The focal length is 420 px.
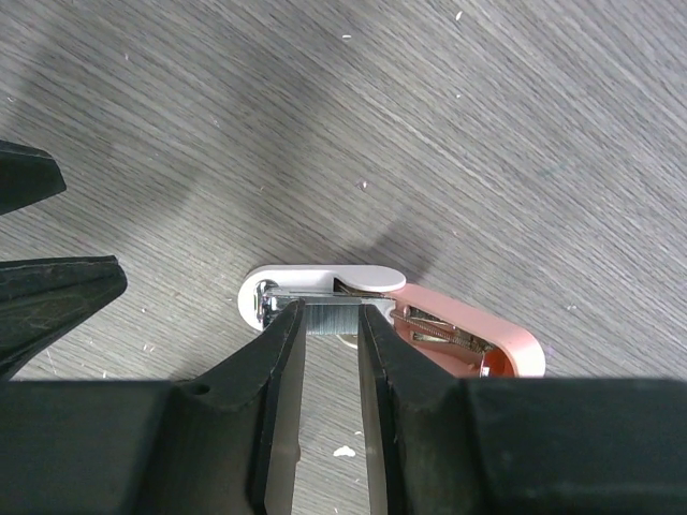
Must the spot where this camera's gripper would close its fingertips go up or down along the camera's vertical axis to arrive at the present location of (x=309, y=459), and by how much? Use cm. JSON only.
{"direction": "down", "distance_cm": 8.0}

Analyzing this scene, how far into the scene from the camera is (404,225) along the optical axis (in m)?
0.177

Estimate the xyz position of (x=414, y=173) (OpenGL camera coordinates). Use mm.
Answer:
(31, 36, -171)

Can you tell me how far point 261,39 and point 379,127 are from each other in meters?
0.053

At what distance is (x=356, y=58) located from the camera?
0.155 m

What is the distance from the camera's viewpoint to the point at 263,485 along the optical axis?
0.222 feet

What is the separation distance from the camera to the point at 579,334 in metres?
0.205

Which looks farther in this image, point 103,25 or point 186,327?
point 186,327

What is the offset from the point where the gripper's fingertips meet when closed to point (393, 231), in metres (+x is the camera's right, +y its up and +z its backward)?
(0.025, 0.031, -0.028)

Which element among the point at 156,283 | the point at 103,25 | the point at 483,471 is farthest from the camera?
the point at 156,283

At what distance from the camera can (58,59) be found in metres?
0.143

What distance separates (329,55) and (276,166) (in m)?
0.045

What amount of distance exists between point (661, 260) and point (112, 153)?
244mm

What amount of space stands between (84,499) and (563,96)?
195 millimetres

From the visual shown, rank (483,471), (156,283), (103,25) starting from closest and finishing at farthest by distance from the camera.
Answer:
(483,471), (103,25), (156,283)

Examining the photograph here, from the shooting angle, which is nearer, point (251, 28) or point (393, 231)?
point (251, 28)

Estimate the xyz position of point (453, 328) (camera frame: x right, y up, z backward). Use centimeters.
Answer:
(4.0, -2.3, -14.7)

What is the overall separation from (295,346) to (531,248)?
129mm

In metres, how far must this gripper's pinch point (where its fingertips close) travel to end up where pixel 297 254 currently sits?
0.036

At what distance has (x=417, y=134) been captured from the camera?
0.166 metres

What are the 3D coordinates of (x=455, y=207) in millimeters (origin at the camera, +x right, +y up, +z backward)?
(50, 23, -177)

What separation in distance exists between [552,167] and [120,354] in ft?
0.655

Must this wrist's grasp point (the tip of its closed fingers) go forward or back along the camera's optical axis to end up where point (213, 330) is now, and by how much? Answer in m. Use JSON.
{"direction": "forward", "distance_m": 0.031}

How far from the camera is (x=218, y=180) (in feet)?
0.531

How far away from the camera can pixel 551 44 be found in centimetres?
16.2

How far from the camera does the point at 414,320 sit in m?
0.156

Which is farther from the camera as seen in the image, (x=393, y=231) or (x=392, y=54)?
(x=393, y=231)
